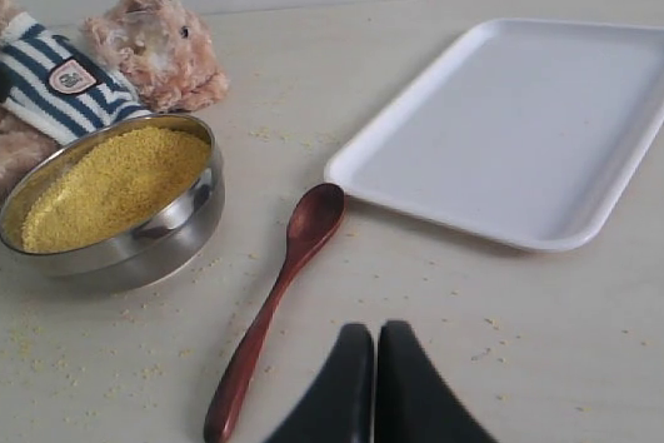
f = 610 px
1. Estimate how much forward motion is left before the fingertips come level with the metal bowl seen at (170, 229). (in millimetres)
230 millimetres.
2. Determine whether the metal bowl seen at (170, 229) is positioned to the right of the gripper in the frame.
No.
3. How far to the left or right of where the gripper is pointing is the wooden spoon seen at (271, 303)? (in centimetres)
Left 5.8 centimetres.
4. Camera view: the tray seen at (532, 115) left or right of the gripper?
Right.
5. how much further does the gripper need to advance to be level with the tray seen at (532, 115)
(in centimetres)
34.5 centimetres.
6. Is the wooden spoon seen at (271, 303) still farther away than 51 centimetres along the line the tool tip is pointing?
No.
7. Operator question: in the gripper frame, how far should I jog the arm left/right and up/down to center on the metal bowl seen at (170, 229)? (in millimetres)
Left 118 millimetres, down 69 millimetres.
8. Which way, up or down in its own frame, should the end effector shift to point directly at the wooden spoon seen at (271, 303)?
Down.
